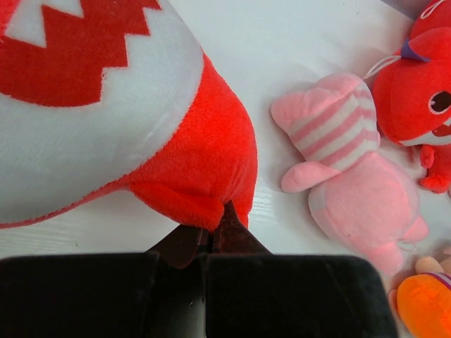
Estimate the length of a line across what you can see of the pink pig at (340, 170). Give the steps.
Physical size ≈ 18.8 cm
Opposite edges: (303, 92), (391, 274)
Size in the image = √((391 - 303)² + (274 - 92)²) = 202 px
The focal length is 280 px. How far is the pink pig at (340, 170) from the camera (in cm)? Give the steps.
Depth = focal length × physical size / size in the image = 280 × 18.8 / 202 = 26.1 cm
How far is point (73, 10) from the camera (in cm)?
7.1
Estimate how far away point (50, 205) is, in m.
0.079
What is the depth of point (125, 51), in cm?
7.8
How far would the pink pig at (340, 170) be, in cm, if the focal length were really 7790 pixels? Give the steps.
Depth = focal length × physical size / size in the image = 7790 × 18.8 / 202 = 725.0 cm
